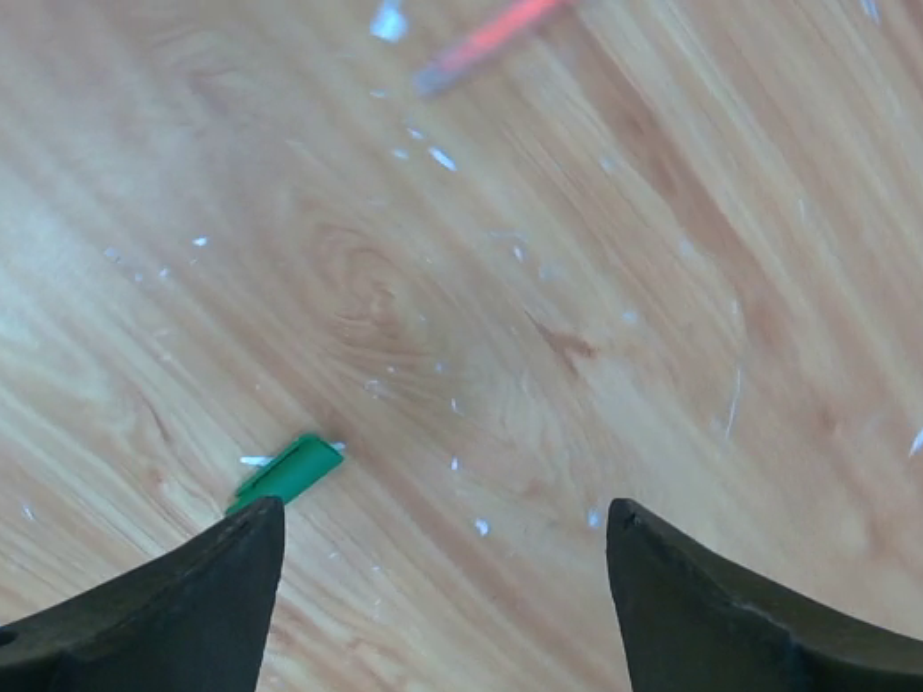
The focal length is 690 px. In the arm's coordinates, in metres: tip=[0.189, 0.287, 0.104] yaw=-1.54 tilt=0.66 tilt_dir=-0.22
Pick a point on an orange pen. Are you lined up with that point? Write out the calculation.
Orange pen: at (484, 48)
Spot straight below the gripper: (381, 421)
Gap right in the image ≈ 0.033 m
Gap up in the image ≈ 0.116 m
Image right, in the arm's axes = (cos(yaw), sin(yaw)) = (cos(-1.54), sin(-1.54)) = (0.031, -1.000)
Image up, in the arm's axes = (-sin(yaw), cos(yaw)) = (1.000, 0.031)
Move = gap right × image right + gap up × image up = 0.033 × (0.031, -1.000) + 0.116 × (1.000, 0.031) = (0.117, -0.029) m
Target = tip + move = (0.189, 0.287) + (0.117, -0.029) = (0.306, 0.258) m
Length of the move = √(0.117² + (-0.029)²) = 0.121 m
Lined up (within 0.02 m)? 0.121 ≥ 0.02, so no
